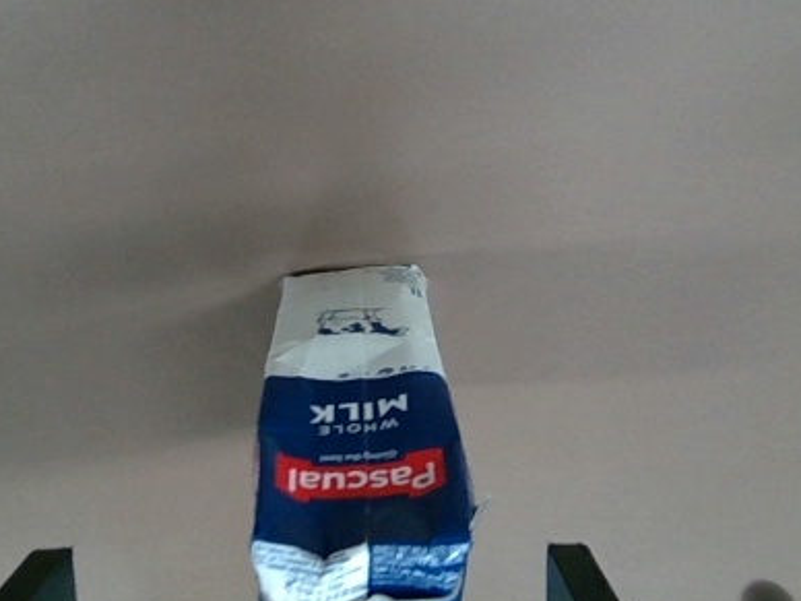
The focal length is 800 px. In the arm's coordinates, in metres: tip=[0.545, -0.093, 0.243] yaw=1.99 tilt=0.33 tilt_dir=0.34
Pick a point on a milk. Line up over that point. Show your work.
Milk: at (364, 473)
Going straight down, the gripper lands at: (349, 168)
Offset right in the picture ≈ 0.009 m
Offset up in the picture ≈ -0.049 m
Picture right, in the arm's axes = (cos(yaw), sin(yaw)) = (cos(1.99), sin(1.99)) = (-0.407, 0.913)
Picture up, in the arm's axes = (-sin(yaw), cos(yaw)) = (-0.913, -0.407)
Move = offset right × picture right + offset up × picture up = 0.009 × (-0.407, 0.913) + (-0.049) × (-0.913, -0.407) = (0.041, 0.028) m
Target = tip + move = (0.545, -0.093) + (0.041, 0.028) = (0.586, -0.065) m
Length of the move = √(0.041² + 0.028²) = 0.050 m
Lined up to begin with (within 0.02 m)? 0.050 ≥ 0.02, so no
